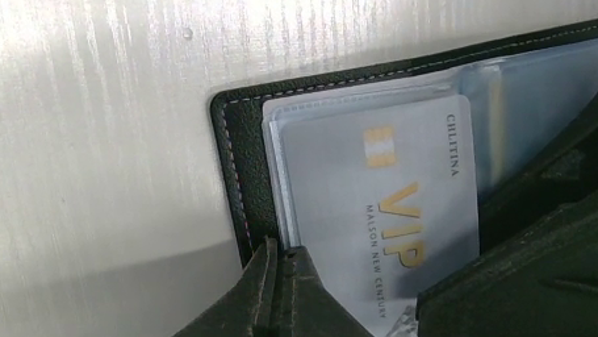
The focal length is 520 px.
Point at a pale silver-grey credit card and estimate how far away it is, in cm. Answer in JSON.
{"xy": [379, 200], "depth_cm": 15.0}
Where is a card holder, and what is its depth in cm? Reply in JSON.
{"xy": [238, 107], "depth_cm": 14.1}
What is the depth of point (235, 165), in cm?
14.3
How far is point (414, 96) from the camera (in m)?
0.149
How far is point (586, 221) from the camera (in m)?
0.122
